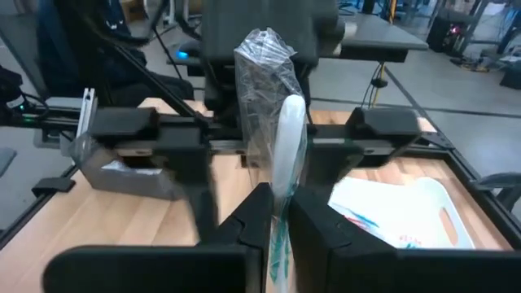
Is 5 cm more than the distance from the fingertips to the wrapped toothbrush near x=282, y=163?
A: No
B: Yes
B
